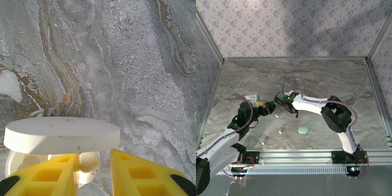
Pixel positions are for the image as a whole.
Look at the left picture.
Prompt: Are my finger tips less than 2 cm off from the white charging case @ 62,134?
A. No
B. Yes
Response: A

